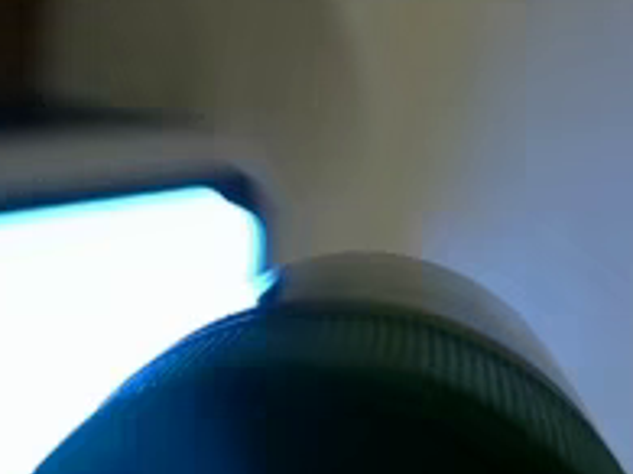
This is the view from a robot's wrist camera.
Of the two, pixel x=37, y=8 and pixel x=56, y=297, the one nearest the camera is pixel x=56, y=297.
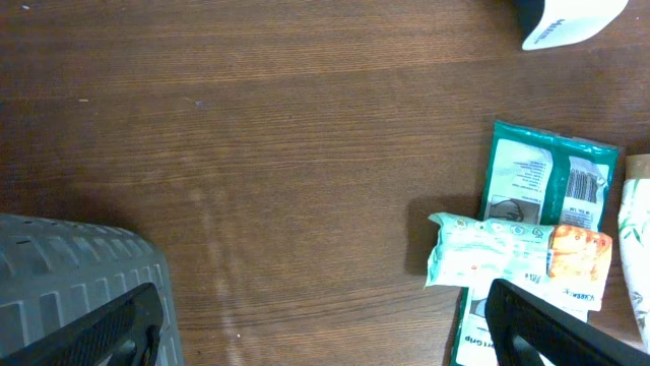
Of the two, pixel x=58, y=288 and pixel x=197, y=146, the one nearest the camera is pixel x=58, y=288.
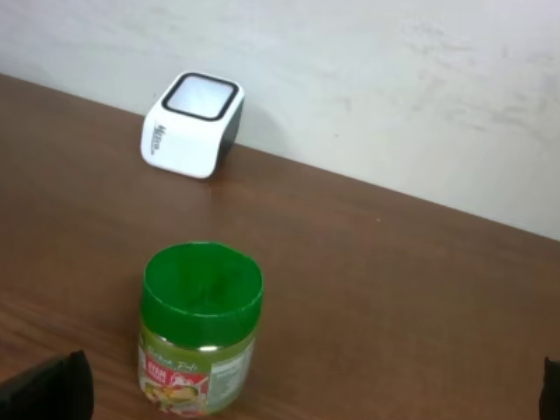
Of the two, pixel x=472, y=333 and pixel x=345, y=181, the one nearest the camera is pixel x=472, y=333.
